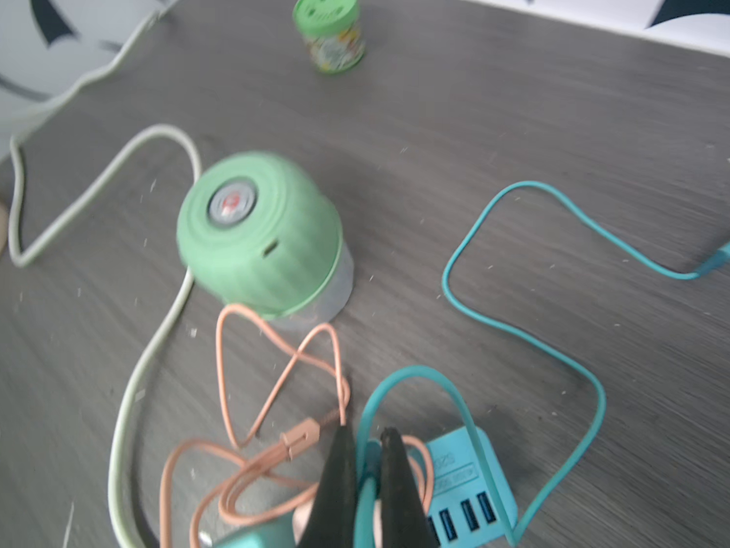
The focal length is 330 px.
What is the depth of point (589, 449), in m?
0.196
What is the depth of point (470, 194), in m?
0.279
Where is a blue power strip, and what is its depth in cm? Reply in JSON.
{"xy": [463, 518], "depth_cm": 16.8}
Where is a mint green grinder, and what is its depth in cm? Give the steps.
Pixel: (261, 240)
Edges: (229, 302), (312, 181)
Apparent span = √((312 - 229)² + (302 - 181)²) = 147 px
True span ≈ 7.8 cm
Depth = focal length × true span / apparent span = 330 × 7.8 / 147 = 17.5 cm
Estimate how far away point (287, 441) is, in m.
0.192
